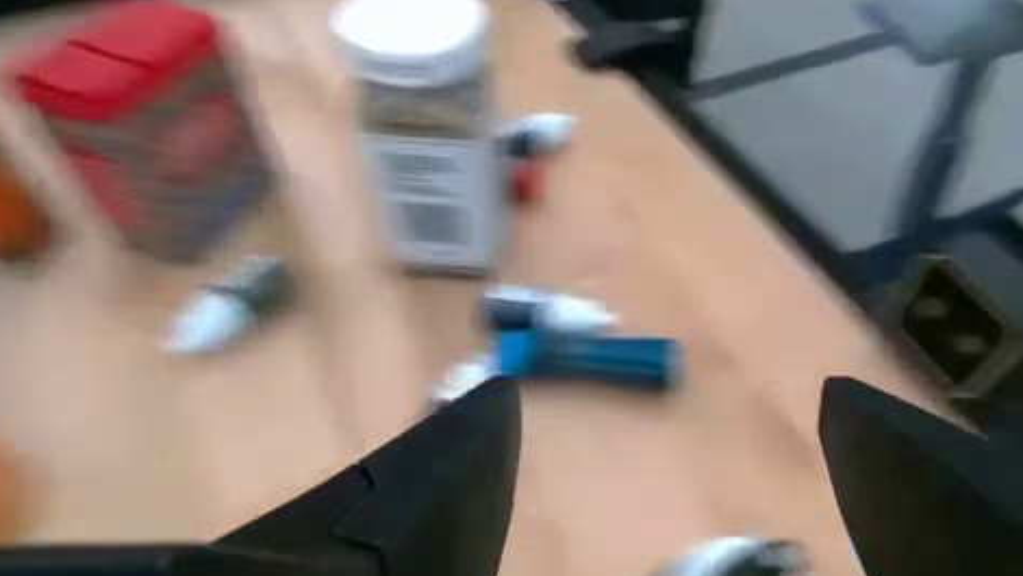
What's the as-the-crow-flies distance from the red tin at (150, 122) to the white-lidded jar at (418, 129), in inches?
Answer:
4.0 inches
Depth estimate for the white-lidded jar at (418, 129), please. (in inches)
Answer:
9.1 inches
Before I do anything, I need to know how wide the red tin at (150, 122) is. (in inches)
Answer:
2.6 inches
